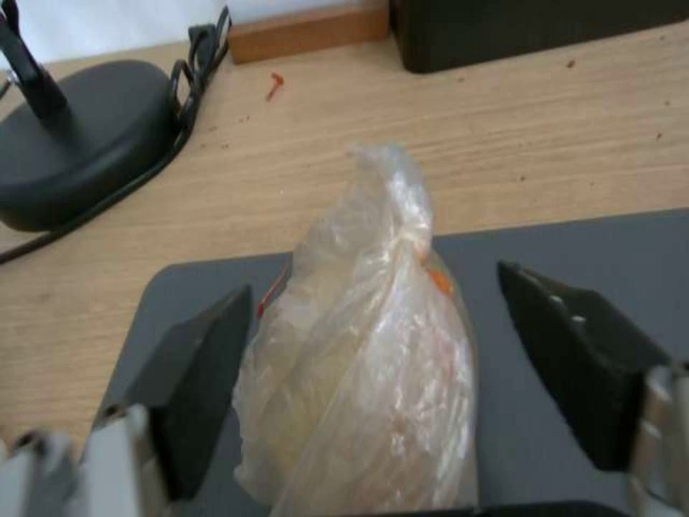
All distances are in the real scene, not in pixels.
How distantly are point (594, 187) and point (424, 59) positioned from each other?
0.502ft

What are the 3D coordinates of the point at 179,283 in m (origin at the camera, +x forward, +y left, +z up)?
(0.219, 0.103, -0.010)

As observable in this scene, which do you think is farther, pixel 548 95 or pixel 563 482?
pixel 548 95

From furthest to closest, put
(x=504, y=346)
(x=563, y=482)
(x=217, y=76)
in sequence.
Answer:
(x=217, y=76)
(x=504, y=346)
(x=563, y=482)

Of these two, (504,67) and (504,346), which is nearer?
(504,346)

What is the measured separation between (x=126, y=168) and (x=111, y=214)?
3.0 centimetres

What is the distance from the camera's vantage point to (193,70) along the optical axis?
34.3 cm

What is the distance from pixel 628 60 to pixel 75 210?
1.442ft

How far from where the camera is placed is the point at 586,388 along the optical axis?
8.6cm

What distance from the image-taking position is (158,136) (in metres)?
0.292

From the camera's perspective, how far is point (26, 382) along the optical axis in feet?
0.648

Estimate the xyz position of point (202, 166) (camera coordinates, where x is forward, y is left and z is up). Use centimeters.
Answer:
(28.2, 11.3, 5.8)

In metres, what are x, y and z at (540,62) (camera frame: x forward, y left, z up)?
(0.286, -0.163, 0.124)

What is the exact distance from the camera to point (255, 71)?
13.78 inches

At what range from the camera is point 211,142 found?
0.298 metres

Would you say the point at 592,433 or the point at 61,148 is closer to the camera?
the point at 592,433

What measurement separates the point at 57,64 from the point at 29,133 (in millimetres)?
159

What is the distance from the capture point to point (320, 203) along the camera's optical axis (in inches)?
9.37

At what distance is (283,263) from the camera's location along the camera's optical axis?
21.3cm

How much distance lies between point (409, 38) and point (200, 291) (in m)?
0.226

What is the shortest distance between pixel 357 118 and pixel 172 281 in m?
0.166

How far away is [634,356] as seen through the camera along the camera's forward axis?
7.8 centimetres

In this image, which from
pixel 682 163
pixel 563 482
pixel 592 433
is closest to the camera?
pixel 592 433
